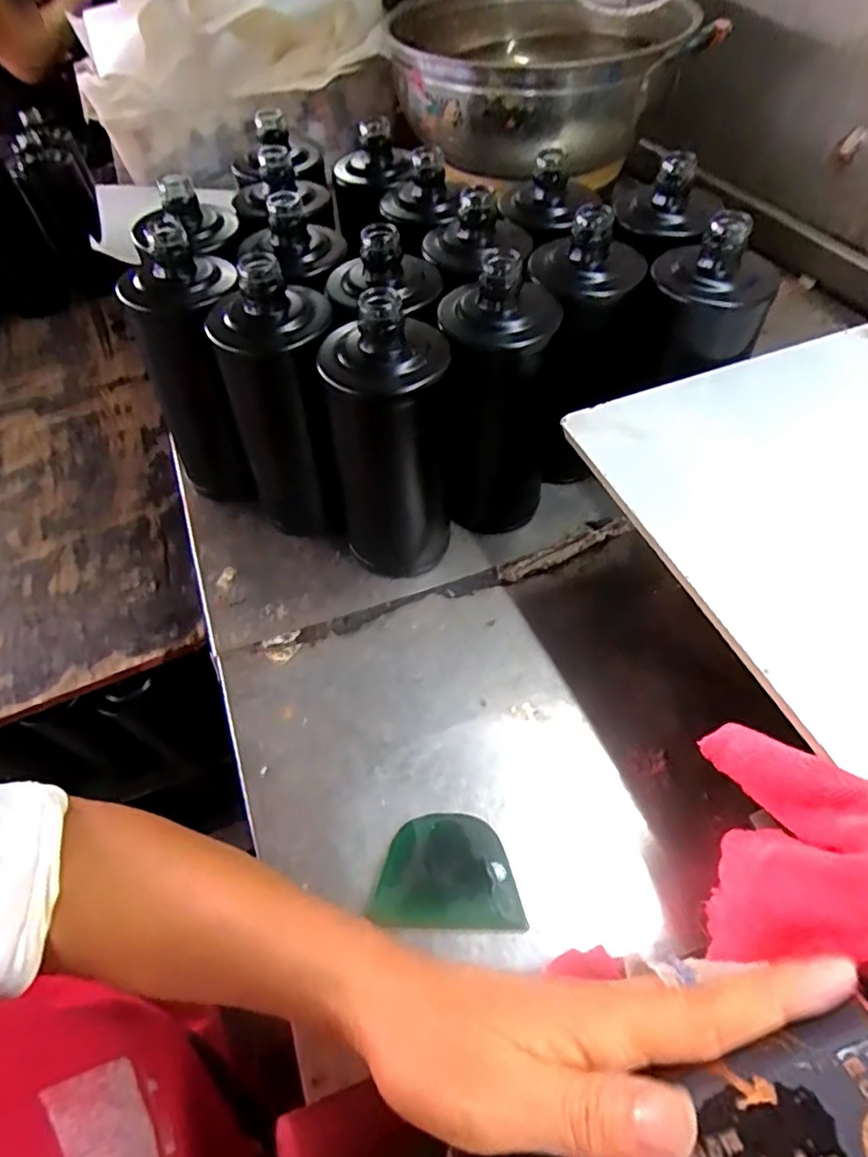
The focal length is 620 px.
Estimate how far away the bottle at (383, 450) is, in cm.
41.4
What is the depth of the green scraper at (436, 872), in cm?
33.1
